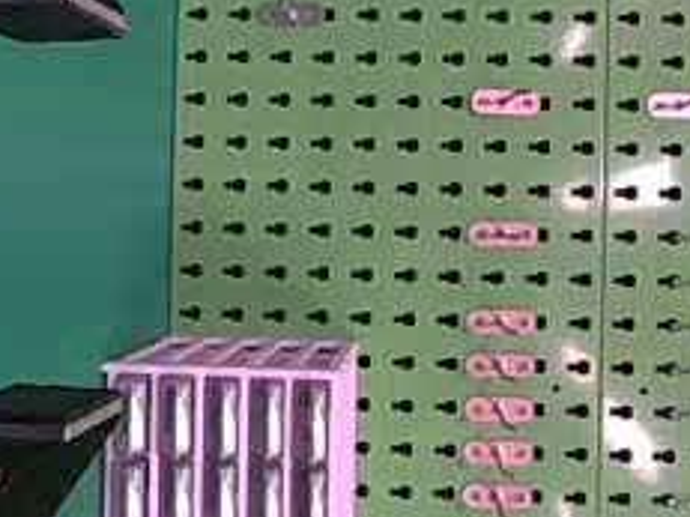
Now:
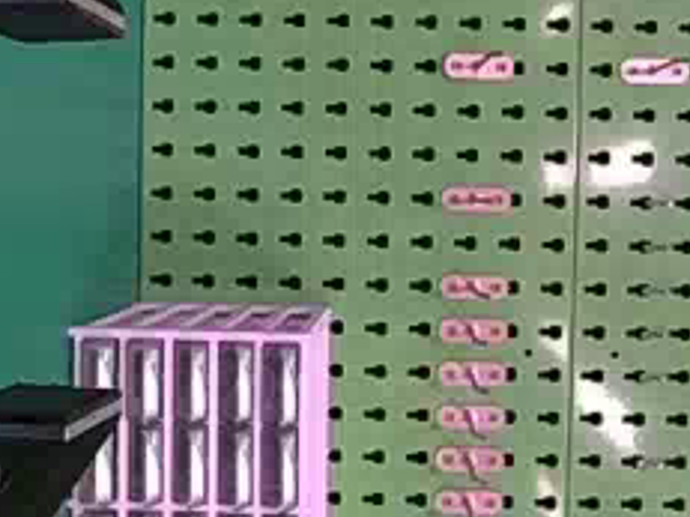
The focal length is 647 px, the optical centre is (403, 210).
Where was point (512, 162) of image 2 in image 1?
[539, 197]
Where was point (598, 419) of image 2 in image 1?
[628, 457]
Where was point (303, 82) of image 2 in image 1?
[331, 117]
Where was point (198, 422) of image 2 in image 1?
[229, 459]
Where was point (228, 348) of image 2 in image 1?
[259, 384]
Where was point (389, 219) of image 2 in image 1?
[417, 254]
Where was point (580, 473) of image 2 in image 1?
[610, 511]
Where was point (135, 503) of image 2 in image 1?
out of view
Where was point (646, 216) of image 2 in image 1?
[674, 251]
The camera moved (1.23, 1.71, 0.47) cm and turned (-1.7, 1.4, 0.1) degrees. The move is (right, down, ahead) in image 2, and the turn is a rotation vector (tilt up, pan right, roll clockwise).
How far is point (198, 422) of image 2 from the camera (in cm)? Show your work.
Same point in image 1: (229, 459)
Lens distortion: small
Corrected for the turn = (229, 459) rotated by (1.7, -1.4, -0.1) degrees = (214, 439)
Shift in y = 439 - 422 = 17 px
Pixels from centre = 439 - 210 = 229 px
Depth = (focal length * move down - pixels from centre * move ahead) / shift = (647 * 1.71 - 229 * 0.47) / 17 = (1106.37 - 107.63) / 17 = 998.74 / 17 = 58.7 cm
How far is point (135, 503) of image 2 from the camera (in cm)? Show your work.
Same point in image 1: out of view, so can't triangulate
Estimated depth ≈ 58.6 cm
